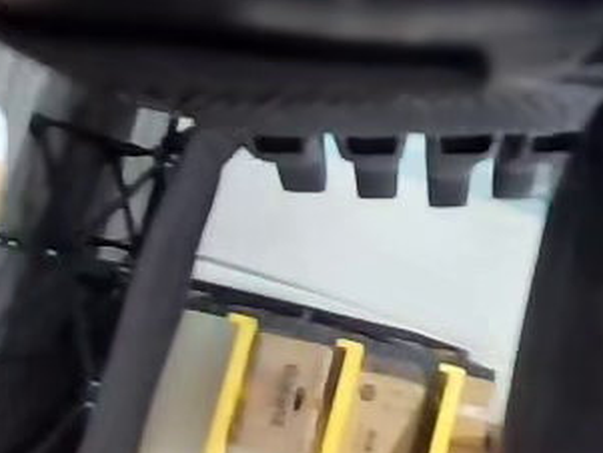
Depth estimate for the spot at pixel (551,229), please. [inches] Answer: 2.2 in
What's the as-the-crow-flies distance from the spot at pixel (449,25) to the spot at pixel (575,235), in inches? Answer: 0.9 in
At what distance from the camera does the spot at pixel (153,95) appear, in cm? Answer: 6.8 cm
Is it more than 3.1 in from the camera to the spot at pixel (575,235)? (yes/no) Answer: no
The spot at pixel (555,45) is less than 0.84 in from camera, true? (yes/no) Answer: no
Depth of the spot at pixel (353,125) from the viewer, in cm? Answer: 7.2 cm
